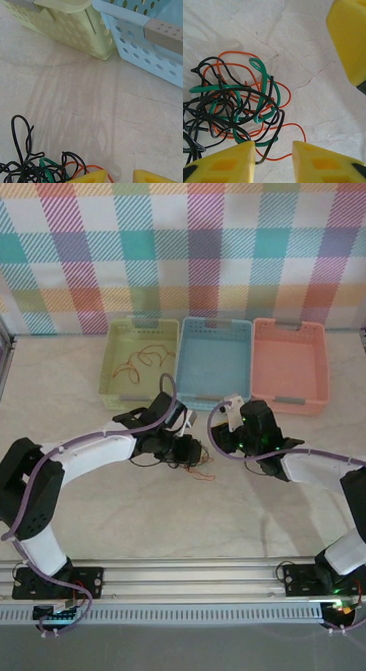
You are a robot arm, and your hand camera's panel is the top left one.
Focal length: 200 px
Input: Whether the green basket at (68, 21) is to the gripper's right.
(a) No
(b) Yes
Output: a
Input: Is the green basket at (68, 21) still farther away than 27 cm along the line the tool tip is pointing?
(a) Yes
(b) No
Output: b
